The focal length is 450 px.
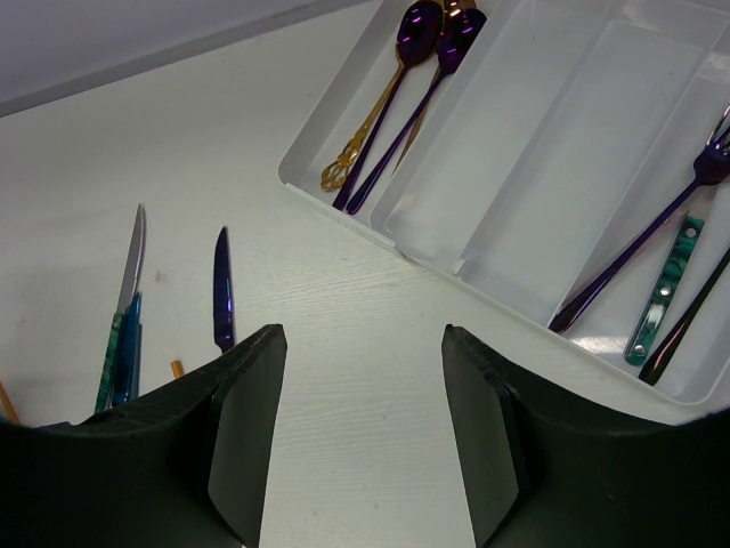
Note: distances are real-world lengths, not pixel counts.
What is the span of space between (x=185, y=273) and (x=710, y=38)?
49.5cm

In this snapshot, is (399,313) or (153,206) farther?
(153,206)

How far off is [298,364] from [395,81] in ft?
0.904

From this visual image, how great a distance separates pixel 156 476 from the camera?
61mm

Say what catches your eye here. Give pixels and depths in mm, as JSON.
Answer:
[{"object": "white cutlery tray", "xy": [536, 171], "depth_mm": 368}]

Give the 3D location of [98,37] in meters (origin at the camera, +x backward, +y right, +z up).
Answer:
(-0.512, -0.303, 0.271)

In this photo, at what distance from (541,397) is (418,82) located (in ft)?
1.275

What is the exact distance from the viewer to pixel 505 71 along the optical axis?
0.393 meters

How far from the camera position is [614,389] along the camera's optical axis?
323 mm

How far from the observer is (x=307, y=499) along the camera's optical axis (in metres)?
0.373

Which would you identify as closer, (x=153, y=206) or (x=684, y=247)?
(x=684, y=247)

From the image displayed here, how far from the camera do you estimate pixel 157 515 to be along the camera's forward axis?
2.53 inches

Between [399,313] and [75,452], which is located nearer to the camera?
[75,452]

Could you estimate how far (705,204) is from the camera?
0.324m

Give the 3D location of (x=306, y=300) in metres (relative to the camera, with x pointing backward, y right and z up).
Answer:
(-0.409, -0.050, -0.026)

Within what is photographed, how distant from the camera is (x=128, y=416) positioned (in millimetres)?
74

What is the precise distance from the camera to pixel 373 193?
409mm

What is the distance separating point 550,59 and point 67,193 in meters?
0.538
